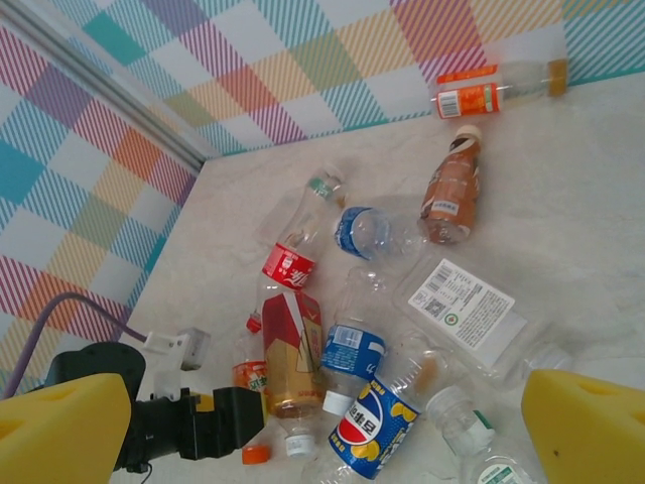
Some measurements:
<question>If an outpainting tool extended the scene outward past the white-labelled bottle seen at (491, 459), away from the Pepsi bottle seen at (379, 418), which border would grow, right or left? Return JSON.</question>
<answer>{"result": "right"}</answer>
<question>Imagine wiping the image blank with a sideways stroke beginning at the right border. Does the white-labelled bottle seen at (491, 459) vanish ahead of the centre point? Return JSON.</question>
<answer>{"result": "yes"}</answer>
